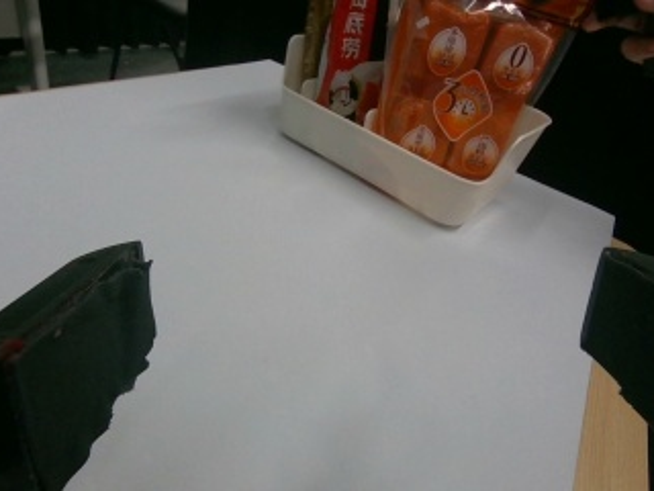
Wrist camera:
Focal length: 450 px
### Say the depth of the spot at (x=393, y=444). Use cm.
21.0 centimeters.

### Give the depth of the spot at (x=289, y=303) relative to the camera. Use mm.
About 268 millimeters.

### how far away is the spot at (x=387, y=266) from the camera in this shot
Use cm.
The depth is 32.2 centimeters.

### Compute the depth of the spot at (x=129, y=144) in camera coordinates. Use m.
That's 0.370 meters.

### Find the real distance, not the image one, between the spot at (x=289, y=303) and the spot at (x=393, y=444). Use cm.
They're about 10.0 centimeters apart.

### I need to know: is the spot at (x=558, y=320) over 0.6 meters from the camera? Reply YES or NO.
NO

